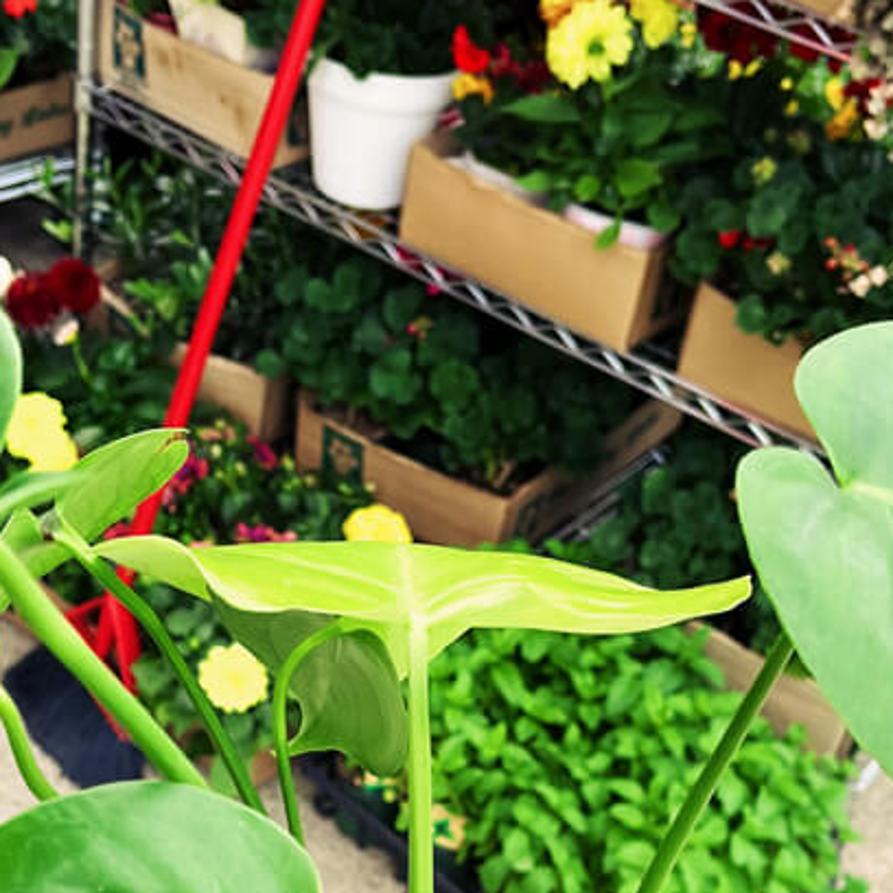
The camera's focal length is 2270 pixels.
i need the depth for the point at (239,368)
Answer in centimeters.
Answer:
237.8 centimeters.
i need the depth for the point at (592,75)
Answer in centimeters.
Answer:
200.1 centimeters.
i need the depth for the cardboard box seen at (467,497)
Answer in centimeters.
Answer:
223.0 centimeters.
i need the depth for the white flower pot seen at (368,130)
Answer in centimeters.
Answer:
216.1 centimeters.
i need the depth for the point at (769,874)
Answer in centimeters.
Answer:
197.9 centimeters.
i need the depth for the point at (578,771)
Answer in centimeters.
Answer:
200.6 centimeters.
